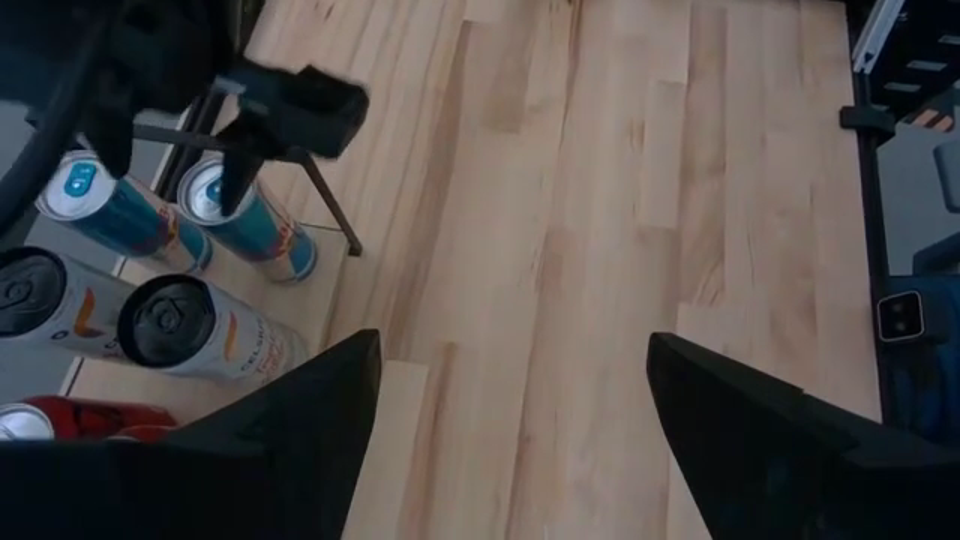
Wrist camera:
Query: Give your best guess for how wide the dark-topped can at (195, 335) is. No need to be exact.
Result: About 5 centimetres.
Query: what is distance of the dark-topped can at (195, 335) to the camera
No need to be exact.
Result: About 27 centimetres.
